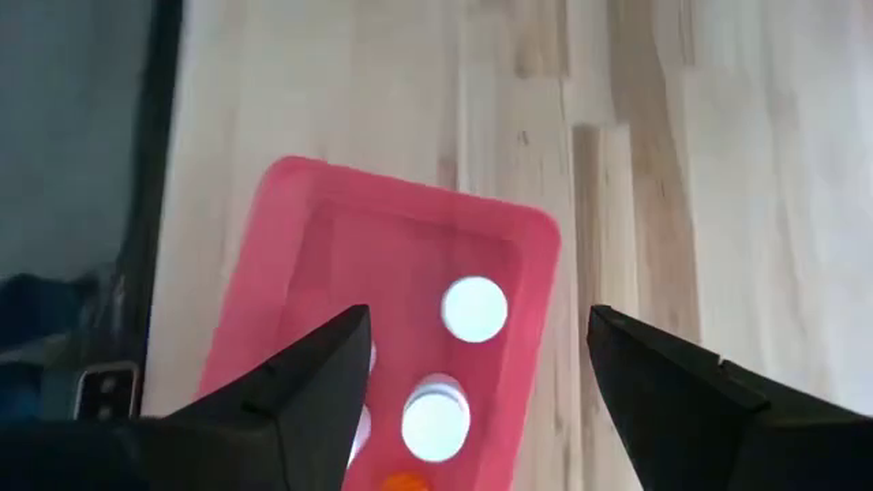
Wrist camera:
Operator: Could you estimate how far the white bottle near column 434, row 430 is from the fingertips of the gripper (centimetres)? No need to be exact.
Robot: 15 cm
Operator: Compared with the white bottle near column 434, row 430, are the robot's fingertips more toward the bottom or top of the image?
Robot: top
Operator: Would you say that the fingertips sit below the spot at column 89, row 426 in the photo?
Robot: no
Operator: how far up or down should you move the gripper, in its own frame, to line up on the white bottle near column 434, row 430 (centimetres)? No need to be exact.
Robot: down by 12 cm
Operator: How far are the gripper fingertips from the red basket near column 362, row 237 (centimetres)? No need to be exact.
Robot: 23 cm
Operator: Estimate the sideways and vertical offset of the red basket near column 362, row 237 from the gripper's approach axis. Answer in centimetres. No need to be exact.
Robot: left by 7 cm, down by 5 cm
